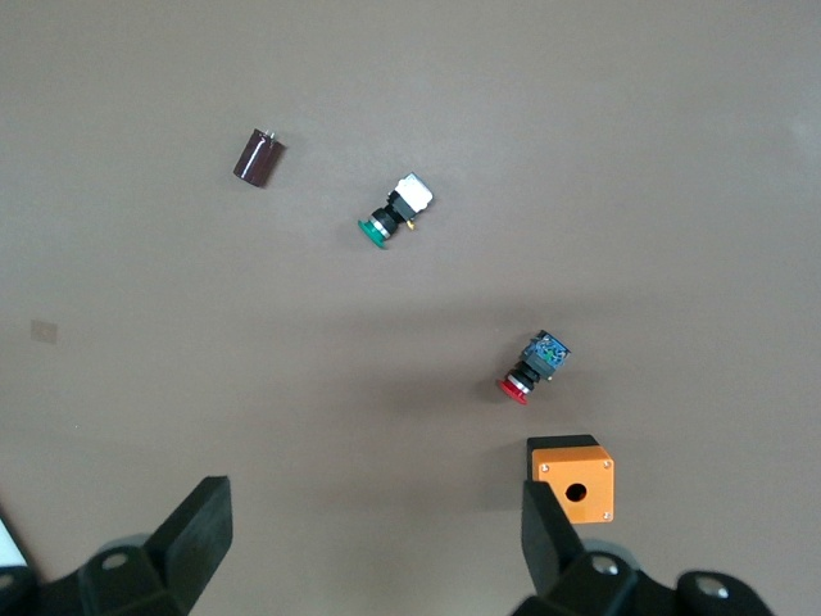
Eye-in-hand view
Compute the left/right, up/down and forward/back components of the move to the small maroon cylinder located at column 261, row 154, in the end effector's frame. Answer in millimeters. 140 mm to the left / 176 mm up / 358 mm forward.
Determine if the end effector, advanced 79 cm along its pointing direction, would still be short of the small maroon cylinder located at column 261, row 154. No.
